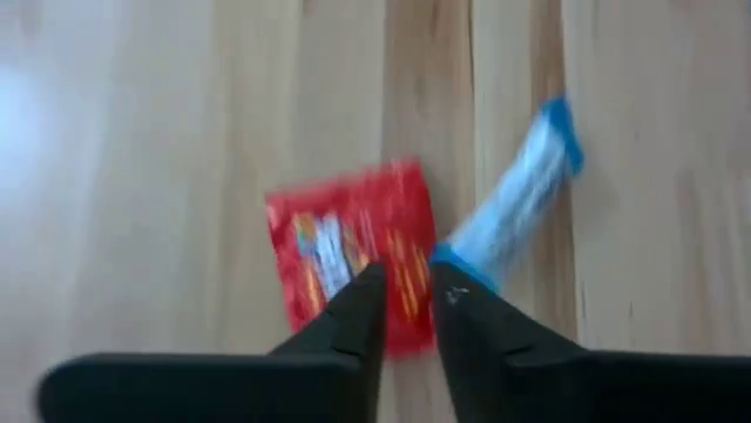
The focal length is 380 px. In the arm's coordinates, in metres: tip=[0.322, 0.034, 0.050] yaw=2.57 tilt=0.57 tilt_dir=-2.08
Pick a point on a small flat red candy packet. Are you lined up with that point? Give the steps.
Small flat red candy packet: pixel (353, 249)
Going straight down, the gripper lands at: (408, 286)
Offset right in the image ≈ -0.022 m
Offset up in the image ≈ 0.016 m
Image right, in the arm's axes = (cos(yaw), sin(yaw)) = (cos(2.57), sin(2.57)) = (-0.841, 0.541)
Image up, in the arm's axes = (-sin(yaw), cos(yaw)) = (-0.541, -0.841)
Move = offset right × image right + offset up × image up = -0.022 × (-0.841, 0.541) + 0.016 × (-0.541, -0.841) = (0.010, -0.025) m
New position = tip + move = (0.322, 0.034) + (0.010, -0.025) = (0.332, 0.009) m
Length of the move = √(0.010² + (-0.025)²) = 0.027 m
Lined up (within 0.02 m)? 0.027 ≥ 0.02, so no
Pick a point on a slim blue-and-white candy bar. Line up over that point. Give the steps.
Slim blue-and-white candy bar: pixel (507, 199)
Going straight down, the gripper lands at: (408, 286)
Offset right in the image ≈ 0.040 m
Offset up in the image ≈ 0.034 m
Image right, in the arm's axes = (cos(yaw), sin(yaw)) = (cos(2.57), sin(2.57)) = (-0.841, 0.541)
Image up, in the arm's axes = (-sin(yaw), cos(yaw)) = (-0.541, -0.841)
Move = offset right × image right + offset up × image up = 0.040 × (-0.841, 0.541) + 0.034 × (-0.541, -0.841) = (-0.052, -0.007) m
New position = tip + move = (0.322, 0.034) + (-0.052, -0.007) = (0.270, 0.027) m
Length of the move = √((-0.052)² + (-0.007)²) = 0.052 m
Already lined up (within 0.02 m)? 0.052 ≥ 0.02, so no
